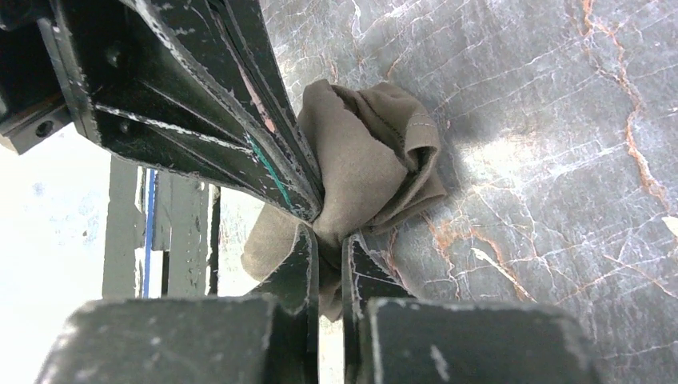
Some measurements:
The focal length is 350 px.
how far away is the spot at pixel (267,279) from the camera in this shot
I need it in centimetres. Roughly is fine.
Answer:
about 9cm
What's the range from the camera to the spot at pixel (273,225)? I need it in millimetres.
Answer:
about 151mm
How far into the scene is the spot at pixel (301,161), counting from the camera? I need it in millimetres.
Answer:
about 121mm
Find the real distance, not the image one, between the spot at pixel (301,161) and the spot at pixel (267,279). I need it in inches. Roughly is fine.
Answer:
about 2in
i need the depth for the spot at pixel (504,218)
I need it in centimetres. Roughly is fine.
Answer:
about 14cm
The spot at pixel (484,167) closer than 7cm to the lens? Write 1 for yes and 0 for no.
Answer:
0
